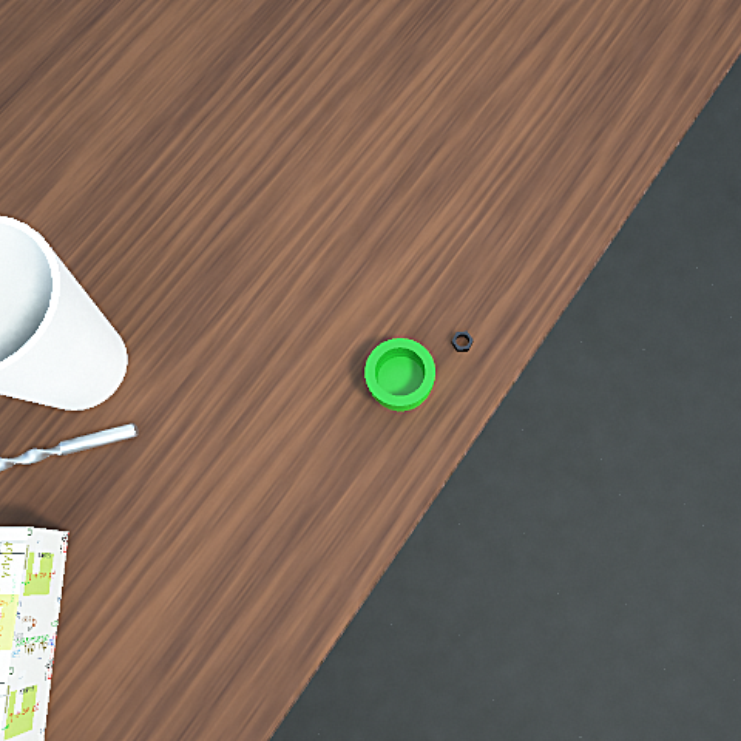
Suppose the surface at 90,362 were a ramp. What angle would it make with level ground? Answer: 84°
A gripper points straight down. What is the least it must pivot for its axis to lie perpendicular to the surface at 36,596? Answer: 90°
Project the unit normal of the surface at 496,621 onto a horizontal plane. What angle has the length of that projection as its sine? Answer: 0°
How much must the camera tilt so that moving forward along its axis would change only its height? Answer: 17°
